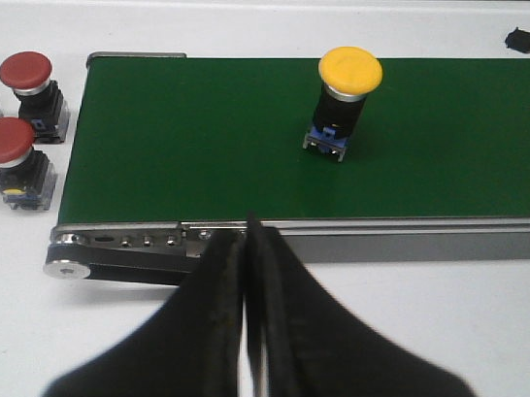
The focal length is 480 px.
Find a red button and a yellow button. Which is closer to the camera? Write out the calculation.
Red button: at (25, 69), depth ≈ 37.0 cm
Yellow button: at (349, 69), depth ≈ 28.7 cm
Comparison: 28.7 < 37.0
Answer: yellow button
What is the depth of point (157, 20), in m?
0.52
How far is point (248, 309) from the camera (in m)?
0.11
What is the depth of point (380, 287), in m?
0.36
